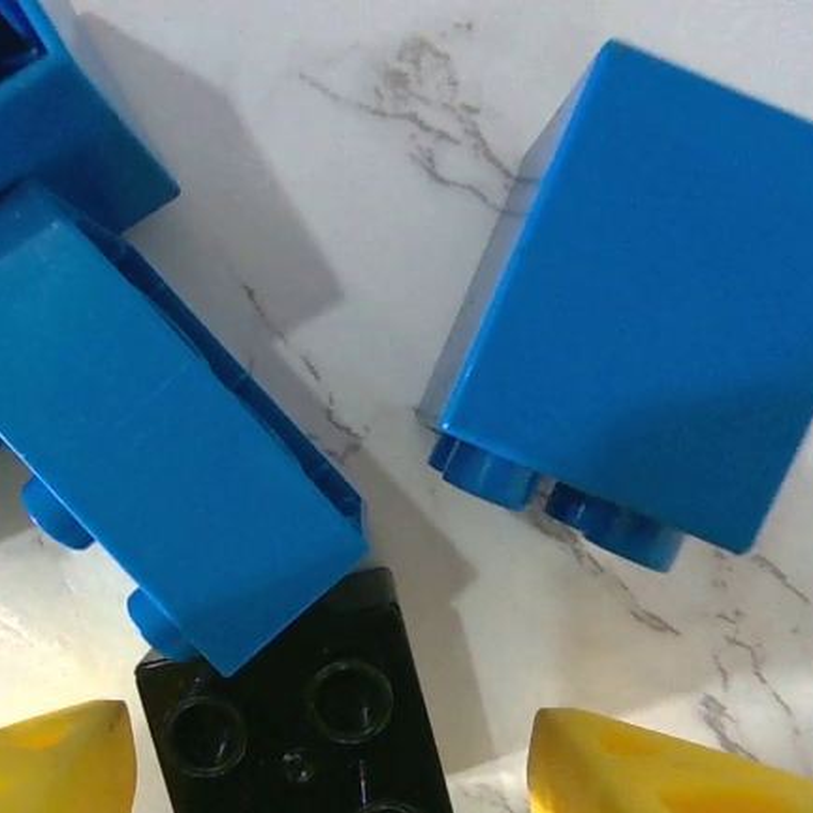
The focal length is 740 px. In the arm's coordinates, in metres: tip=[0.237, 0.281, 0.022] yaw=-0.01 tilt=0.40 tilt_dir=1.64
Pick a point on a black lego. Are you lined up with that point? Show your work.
Black lego: pixel (302, 755)
Spot straight below the gripper: (333, 743)
Offset right in the image ≈ -0.004 m
Offset up in the image ≈ 0.003 m
Image right, in the arm's axes = (cos(yaw), sin(yaw)) = (cos(-0.01), sin(-0.01)) = (1.000, -0.010)
Image up, in the arm's axes = (-sin(yaw), cos(yaw)) = (0.010, 1.000)
Move = offset right · image right + offset up · image up = -0.004 · (1.000, -0.010) + 0.003 · (0.010, 1.000) = (-0.004, 0.003) m
New position = tip + move = (0.237, 0.281) + (-0.004, 0.003) = (0.233, 0.284) m
Length of the move = √((-0.004)² + 0.003²) = 0.005 m
Lined up (within 0.02 m)? 0.005 < 0.02, so yes
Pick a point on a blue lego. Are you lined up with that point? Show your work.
Blue lego: pixel (132, 433)
Spot straight below the gripper: (333, 743)
Offset right in the image ≈ -0.018 m
Offset up in the image ≈ 0.039 m
Image right, in the arm's axes = (cos(yaw), sin(yaw)) = (cos(-0.01), sin(-0.01)) = (1.000, -0.010)
Image up, in the arm's axes = (-sin(yaw), cos(yaw)) = (0.010, 1.000)
Move = offset right · image right + offset up · image up = -0.018 · (1.000, -0.010) + 0.039 · (0.010, 1.000) = (-0.018, 0.039) m
New position = tip + move = (0.237, 0.281) + (-0.018, 0.039) = (0.219, 0.320) m
Length of the move = √((-0.018)² + 0.039²) = 0.043 m
Lined up (within 0.02 m)? 0.043 ≥ 0.02, so no
